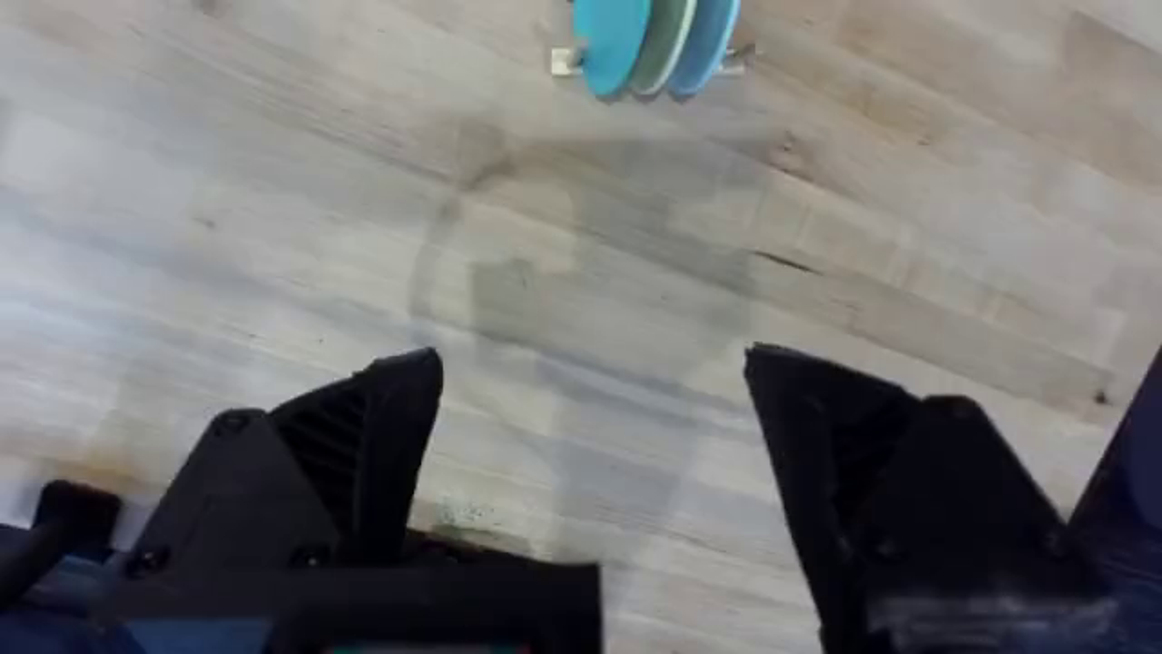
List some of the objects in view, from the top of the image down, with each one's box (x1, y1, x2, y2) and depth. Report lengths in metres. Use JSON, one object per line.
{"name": "blue plate", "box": [574, 0, 652, 96], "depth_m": 0.378}
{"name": "blue plate", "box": [668, 0, 741, 96], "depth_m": 0.343}
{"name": "green plate", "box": [630, 0, 699, 94], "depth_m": 0.337}

